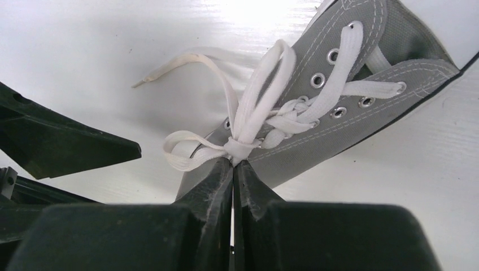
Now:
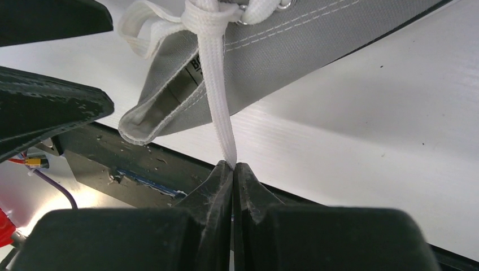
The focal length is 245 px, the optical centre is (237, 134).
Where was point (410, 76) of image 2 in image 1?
[376, 167]
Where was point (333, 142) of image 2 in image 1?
hidden
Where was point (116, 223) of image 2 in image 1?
on the gripper
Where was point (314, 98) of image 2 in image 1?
[309, 184]
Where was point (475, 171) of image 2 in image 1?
[443, 237]
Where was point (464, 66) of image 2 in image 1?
[409, 160]
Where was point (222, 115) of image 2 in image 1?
hidden
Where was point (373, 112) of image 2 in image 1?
[355, 193]
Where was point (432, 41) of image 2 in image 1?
[384, 144]
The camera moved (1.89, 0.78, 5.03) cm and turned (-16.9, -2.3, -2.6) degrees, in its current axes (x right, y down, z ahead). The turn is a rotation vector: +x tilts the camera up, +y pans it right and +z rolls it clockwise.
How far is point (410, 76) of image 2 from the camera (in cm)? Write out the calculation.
Match in image 1: (376, 167)
Lens distortion: small
Without the rotation = (376, 167) rotated by (16.9, 2.3, 2.6) degrees = (389, 101)
Shift in y = 101 - 76 = 25 px
Pixels from centre = 101 - 134 = -33 px
Depth = (focal length * move down - pixels from centre * move ahead) / shift = (245 * 0.78 - (-33) * 5.03) / 25 = (191.1 - (-165.99)) / 25 = 357.09 / 25 = 14.3 cm
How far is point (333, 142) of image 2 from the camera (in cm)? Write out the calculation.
Match in image 1: hidden, so can't triangulate
Depth by eye: about 17.9 cm
